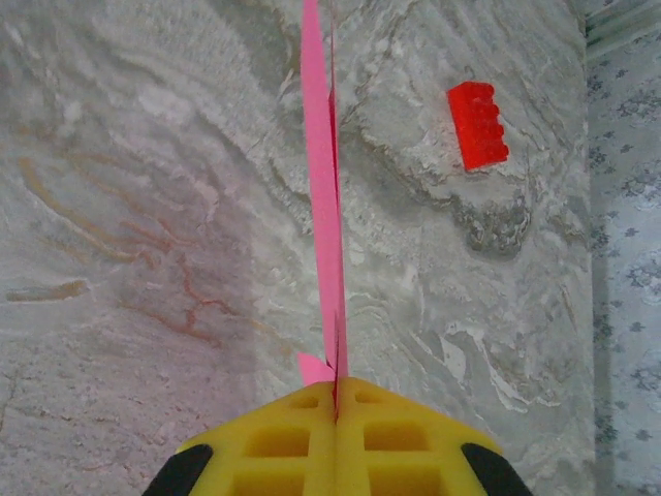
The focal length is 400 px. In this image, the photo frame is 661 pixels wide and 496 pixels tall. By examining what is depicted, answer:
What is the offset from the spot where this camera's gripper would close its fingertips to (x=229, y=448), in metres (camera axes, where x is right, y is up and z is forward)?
(-0.017, 0.003, -0.029)

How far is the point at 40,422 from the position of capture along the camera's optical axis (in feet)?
0.462

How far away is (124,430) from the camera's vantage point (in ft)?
0.510

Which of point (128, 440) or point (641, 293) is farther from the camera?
point (641, 293)

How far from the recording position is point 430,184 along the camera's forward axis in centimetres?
28.7

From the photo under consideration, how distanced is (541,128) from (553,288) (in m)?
0.162

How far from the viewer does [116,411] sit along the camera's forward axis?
15.5cm

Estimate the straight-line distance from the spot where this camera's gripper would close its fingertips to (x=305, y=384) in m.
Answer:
0.118

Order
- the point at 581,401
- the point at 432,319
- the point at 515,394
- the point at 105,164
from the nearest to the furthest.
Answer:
the point at 105,164, the point at 432,319, the point at 515,394, the point at 581,401

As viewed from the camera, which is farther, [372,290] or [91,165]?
[372,290]

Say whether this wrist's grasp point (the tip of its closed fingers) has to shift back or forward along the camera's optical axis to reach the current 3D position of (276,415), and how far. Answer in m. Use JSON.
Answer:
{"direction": "back", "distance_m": 0.019}

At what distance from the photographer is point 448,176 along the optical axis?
0.301 metres

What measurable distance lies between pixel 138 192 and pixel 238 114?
0.065 meters

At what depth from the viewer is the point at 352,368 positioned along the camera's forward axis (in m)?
0.225

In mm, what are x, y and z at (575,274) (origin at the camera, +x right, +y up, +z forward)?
(251, -27, 411)

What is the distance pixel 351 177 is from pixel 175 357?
13.9 cm

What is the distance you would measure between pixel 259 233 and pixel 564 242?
338 mm

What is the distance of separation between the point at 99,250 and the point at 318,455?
136mm

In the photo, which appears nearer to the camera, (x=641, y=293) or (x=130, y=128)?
(x=130, y=128)

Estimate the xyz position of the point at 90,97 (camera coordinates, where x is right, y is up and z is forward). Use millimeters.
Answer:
(-99, 62, 163)

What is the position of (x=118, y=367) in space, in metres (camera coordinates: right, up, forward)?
(-0.084, -0.047, 0.157)

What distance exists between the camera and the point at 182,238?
17.8 centimetres

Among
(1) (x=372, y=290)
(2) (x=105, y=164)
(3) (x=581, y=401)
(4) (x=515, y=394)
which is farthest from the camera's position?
(3) (x=581, y=401)

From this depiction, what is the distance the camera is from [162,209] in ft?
0.574

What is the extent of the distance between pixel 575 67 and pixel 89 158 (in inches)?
21.34

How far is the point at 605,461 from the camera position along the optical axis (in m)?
0.448

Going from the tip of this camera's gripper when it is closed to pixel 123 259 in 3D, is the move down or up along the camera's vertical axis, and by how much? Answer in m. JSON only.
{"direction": "up", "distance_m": 0.031}
